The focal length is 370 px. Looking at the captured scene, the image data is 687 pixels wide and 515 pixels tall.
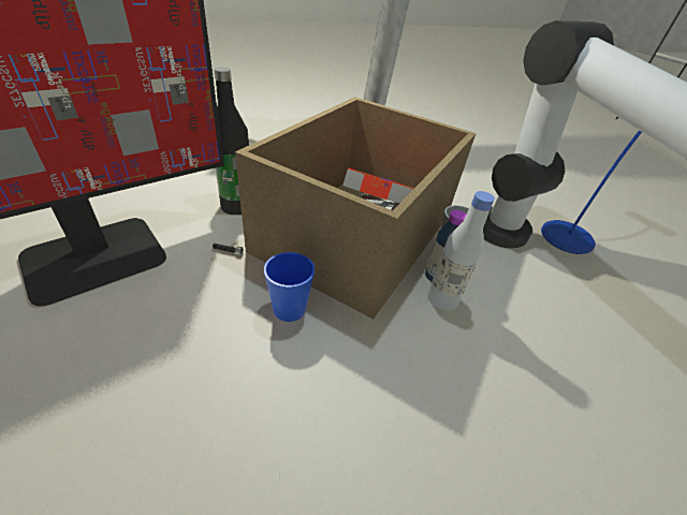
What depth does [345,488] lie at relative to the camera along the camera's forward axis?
17.76 inches

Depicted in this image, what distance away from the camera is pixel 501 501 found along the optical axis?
1.500ft

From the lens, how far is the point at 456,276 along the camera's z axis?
0.631 metres

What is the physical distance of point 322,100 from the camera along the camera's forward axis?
148.6 centimetres

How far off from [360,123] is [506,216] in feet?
1.336

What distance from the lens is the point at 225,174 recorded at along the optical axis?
779mm

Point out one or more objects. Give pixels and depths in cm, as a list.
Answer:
- monitor (99,127): 58.1 cm
- bottle (461,255): 60.4 cm
- cup (289,274): 64.1 cm

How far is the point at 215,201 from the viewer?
0.883 meters

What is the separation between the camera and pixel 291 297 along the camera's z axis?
581 millimetres

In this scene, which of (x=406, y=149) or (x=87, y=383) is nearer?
(x=87, y=383)

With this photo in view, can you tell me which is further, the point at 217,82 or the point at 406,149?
the point at 406,149

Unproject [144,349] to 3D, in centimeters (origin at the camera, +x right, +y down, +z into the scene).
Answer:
(-30.7, 14.1, 56.7)

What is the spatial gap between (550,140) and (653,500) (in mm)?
595

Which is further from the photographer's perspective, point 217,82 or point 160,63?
point 217,82

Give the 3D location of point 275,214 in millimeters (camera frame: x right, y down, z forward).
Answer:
(-119, -76, 644)

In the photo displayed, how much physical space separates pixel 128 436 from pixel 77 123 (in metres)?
0.461

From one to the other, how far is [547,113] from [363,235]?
1.469ft

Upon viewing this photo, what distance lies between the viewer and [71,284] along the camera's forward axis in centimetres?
63.5
